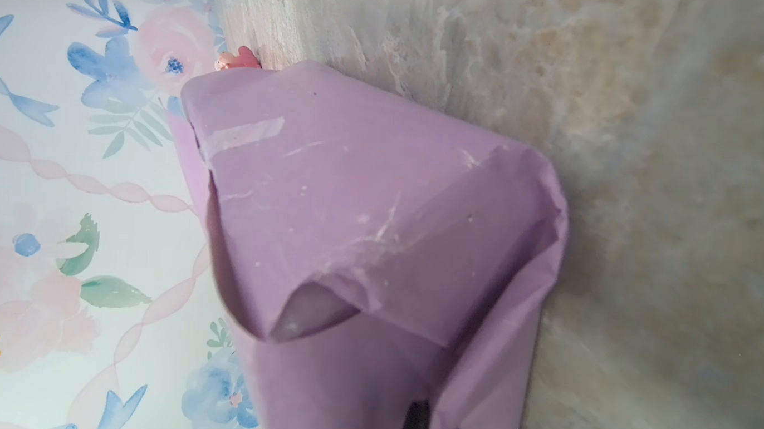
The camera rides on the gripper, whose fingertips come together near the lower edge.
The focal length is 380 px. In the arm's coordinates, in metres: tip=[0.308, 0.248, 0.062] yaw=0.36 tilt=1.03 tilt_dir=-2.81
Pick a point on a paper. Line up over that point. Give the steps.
Paper: pixel (374, 199)
Going straight down, the gripper lands at: (558, 345)
Error right in the image ≈ -0.013 m
Error up in the image ≈ 0.054 m
Image right, in the arm's axes = (cos(yaw), sin(yaw)) = (cos(0.36), sin(0.36)) = (0.936, 0.352)
Image up, in the arm's axes = (-sin(yaw), cos(yaw)) = (-0.352, 0.936)
Move = error right * image right + error up * image up = -0.013 * (0.936, 0.352) + 0.054 * (-0.352, 0.936) = (-0.031, 0.046) m
Target = tip + move = (0.308, 0.248) + (-0.031, 0.046) = (0.277, 0.294) m
Length of the move = sqrt((-0.031)^2 + 0.046^2) = 0.055 m
Lined up before moving (within 0.02 m)? 0.055 >= 0.02, so no
